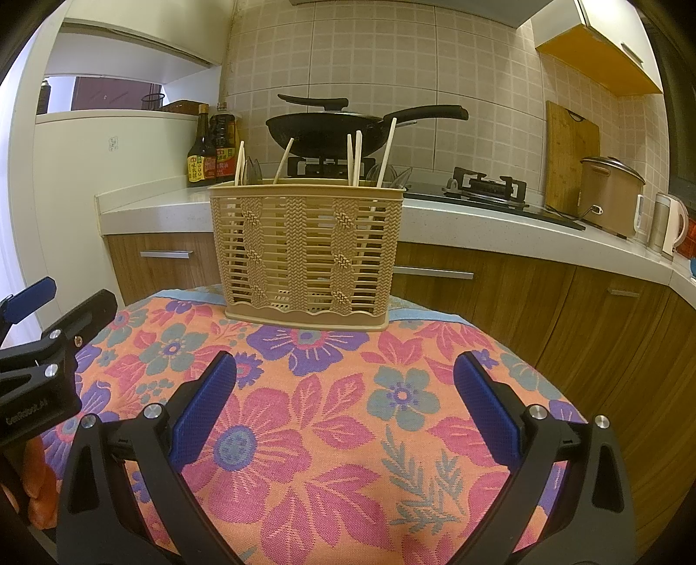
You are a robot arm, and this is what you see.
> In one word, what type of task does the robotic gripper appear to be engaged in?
Manipulation
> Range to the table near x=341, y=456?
~0.150 m
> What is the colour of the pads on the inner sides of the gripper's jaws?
The pads on the gripper's jaws are blue.
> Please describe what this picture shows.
The picture shows a gripper in a kitchen facing a woven-style beige basket holding utensils on a surface covered with a floral cloth, with a wok, a stove and bottles on the counter behind it.
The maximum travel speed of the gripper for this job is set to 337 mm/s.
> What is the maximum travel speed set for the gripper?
The maximum travel speed is set to 337 mm/s.
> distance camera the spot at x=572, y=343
~0.425 m
